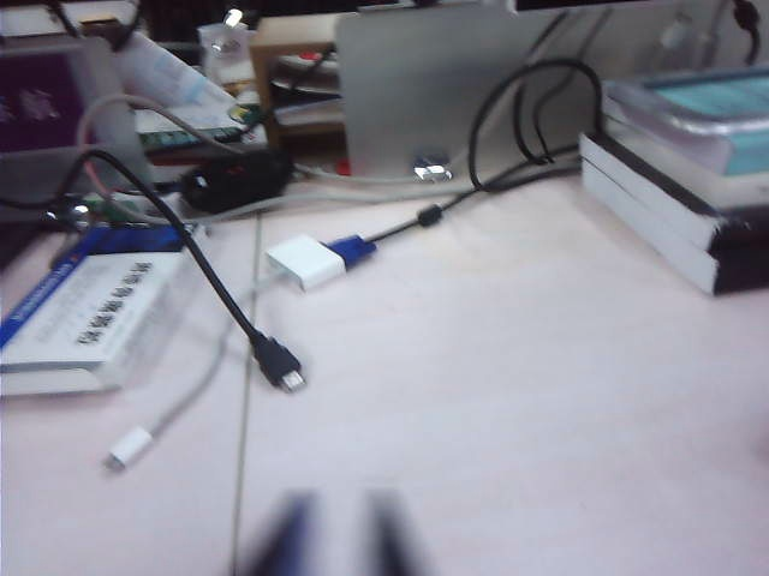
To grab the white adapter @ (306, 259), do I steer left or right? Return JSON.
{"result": "left"}
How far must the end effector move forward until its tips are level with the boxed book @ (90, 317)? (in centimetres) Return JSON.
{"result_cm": 24.7}
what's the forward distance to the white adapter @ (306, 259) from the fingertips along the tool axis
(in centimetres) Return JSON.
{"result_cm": 32.4}
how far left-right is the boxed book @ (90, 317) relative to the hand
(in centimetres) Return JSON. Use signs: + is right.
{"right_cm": -19.7}
